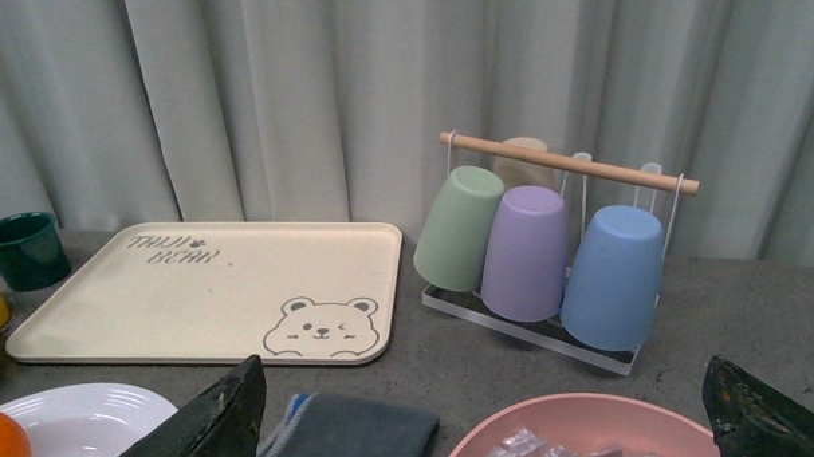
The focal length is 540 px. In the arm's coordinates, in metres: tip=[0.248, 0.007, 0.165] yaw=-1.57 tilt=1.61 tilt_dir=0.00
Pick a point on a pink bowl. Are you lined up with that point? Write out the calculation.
Pink bowl: pixel (578, 412)
Going straight down, the gripper lands: below the picture
Gap right in the picture ≈ 0.082 m
Gap up in the picture ≈ 0.179 m
Picture right, in the arm's axes = (cos(yaw), sin(yaw)) = (cos(-1.57), sin(-1.57)) = (0.001, -1.000)
Picture up, in the arm's axes = (-sin(yaw), cos(yaw)) = (1.000, 0.001)
Move = gap right × picture right + gap up × picture up = 0.082 × (0.001, -1.000) + 0.179 × (1.000, 0.001) = (0.179, -0.082) m
Goal = tip + move = (0.248, 0.007) + (0.179, -0.082) = (0.427, -0.075) m
Length of the move = √(0.179² + (-0.082)²) = 0.197 m
Lined up (within 0.02 m)? 0.197 ≥ 0.02, so no
